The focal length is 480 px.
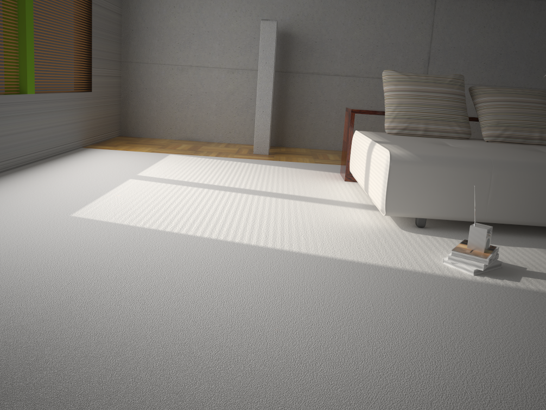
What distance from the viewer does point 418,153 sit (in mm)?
3151

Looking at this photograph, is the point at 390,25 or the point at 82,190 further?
the point at 390,25

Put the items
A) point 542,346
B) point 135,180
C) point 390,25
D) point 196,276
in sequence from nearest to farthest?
1. point 542,346
2. point 196,276
3. point 135,180
4. point 390,25

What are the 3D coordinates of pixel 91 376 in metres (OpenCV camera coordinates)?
(-0.55, 0.51, 1.50)

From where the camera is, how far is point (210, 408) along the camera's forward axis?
139cm

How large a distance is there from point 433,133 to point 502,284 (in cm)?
218

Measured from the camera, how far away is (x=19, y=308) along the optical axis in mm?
1866

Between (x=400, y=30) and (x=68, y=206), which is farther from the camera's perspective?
(x=400, y=30)

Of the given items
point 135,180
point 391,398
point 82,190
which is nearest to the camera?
point 391,398

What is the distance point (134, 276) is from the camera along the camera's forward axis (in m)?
2.23

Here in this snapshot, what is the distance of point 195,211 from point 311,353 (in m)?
1.84

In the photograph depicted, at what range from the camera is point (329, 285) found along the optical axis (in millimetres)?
2261

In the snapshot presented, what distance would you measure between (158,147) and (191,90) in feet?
4.06

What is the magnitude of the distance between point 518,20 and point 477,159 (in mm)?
4662

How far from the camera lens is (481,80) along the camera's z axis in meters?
6.80

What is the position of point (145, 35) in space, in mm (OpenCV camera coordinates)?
(-1842, -2444, 6744)

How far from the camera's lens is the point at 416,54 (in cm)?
673

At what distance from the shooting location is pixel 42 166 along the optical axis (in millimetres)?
4523

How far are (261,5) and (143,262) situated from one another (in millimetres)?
5256

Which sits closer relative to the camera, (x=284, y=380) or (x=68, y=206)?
(x=284, y=380)

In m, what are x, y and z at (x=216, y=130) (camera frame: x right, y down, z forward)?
(-0.83, -1.10, 7.06)

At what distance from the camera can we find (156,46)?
6.78m

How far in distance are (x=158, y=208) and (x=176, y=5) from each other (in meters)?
4.39
